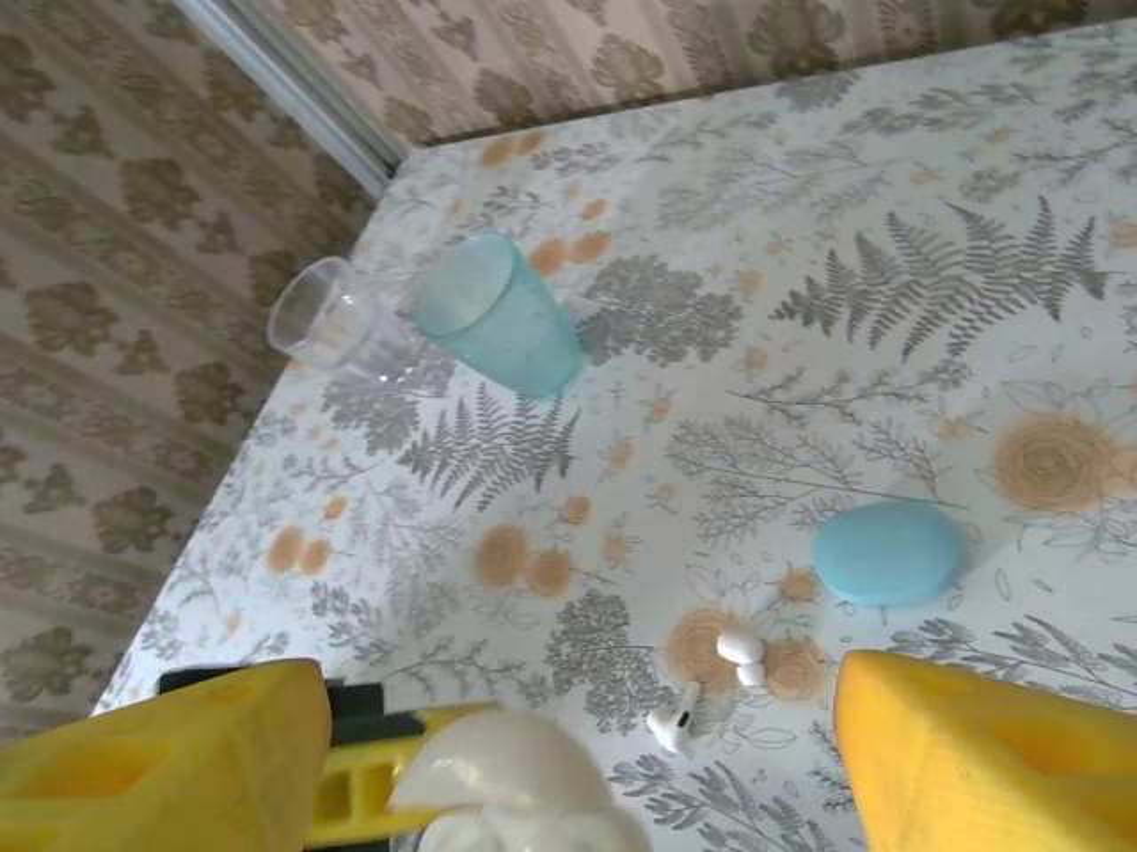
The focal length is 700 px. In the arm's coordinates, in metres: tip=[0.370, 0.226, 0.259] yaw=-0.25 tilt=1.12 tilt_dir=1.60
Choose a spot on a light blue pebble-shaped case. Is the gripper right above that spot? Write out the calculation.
Light blue pebble-shaped case: pixel (889, 551)
Spot straight below the gripper: (902, 821)
Offset right in the image ≈ 0.025 m
Offset up in the image ≈ 0.095 m
Image right, in the arm's axes = (cos(yaw), sin(yaw)) = (cos(-0.25), sin(-0.25)) = (0.969, -0.247)
Image up, in the arm's axes = (-sin(yaw), cos(yaw)) = (0.247, 0.969)
Move = offset right × image right + offset up × image up = 0.025 × (0.969, -0.247) + 0.095 × (0.247, 0.969) = (0.048, 0.086) m
New position = tip + move = (0.370, 0.226) + (0.048, 0.086) = (0.418, 0.312) m
Length of the move = √(0.048² + 0.086²) = 0.098 m
Lined up (within 0.02 m)? 0.098 ≥ 0.02, so no
